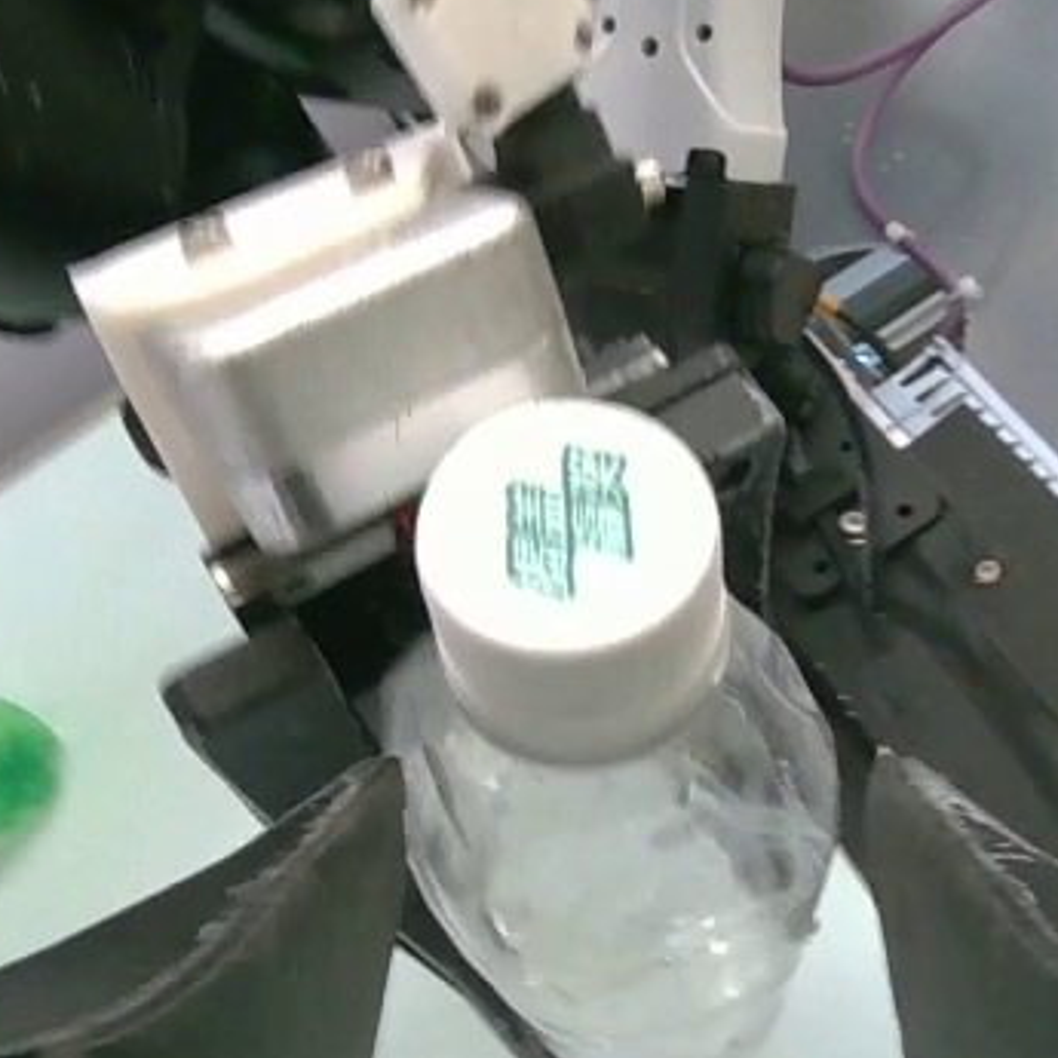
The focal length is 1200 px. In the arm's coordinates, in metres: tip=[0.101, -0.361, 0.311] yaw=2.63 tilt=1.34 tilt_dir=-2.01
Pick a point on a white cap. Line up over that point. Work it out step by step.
White cap: at (568, 529)
Going straight down, the gripper lands at: (636, 788)
Gap right in the picture ≈ 0.007 m (measured in the arm's xy plane; from this camera angle, the point appears left of the landing spot)
Gap up in the picture ≈ 0.012 m
Picture right, in the arm's axes = (cos(yaw), sin(yaw)) = (cos(2.63), sin(2.63)) = (-0.872, 0.490)
Picture up, in the arm's axes = (-sin(yaw), cos(yaw)) = (-0.490, -0.872)
Move = gap right · picture right + gap up · picture up = 0.007 · (-0.872, 0.490) + 0.012 · (-0.490, -0.872) = (-0.012, -0.007) m
New position = tip + move = (0.101, -0.361) + (-0.012, -0.007) = (0.089, -0.368) m
Distance to move = √((-0.012)² + (-0.007)²) = 0.014 m
Already lined up (within 0.02 m)? 0.014 < 0.02, so yes
